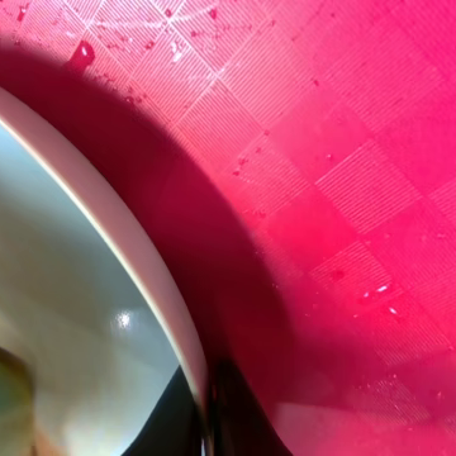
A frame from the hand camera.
Q1. How much must you move, and which ways, to put your fingers on the red tray located at (376, 291)?
A. 0.031 m to the right / 0.030 m up / 0.009 m back
B. 0.031 m to the left / 0.030 m down / 0.009 m back
C. 0.031 m to the left / 0.030 m up / 0.009 m back
D. 0.031 m to the right / 0.030 m down / 0.009 m back
A1. A

